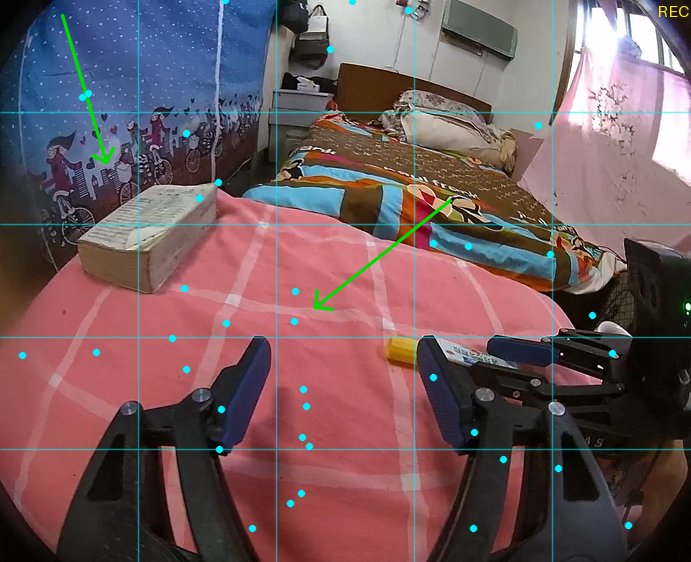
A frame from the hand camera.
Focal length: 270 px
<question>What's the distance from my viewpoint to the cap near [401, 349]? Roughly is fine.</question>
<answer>15 cm</answer>
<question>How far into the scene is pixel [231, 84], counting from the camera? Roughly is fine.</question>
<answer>87 cm</answer>
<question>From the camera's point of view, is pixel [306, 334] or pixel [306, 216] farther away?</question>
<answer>pixel [306, 216]</answer>
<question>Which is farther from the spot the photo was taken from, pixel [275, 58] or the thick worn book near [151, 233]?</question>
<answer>pixel [275, 58]</answer>
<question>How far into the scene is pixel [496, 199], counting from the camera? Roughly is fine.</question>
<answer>96 cm</answer>
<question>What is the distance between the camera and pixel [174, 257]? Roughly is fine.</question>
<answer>18 cm</answer>
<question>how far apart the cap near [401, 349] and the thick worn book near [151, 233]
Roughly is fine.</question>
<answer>19 cm</answer>
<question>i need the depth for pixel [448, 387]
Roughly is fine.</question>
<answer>8 cm</answer>
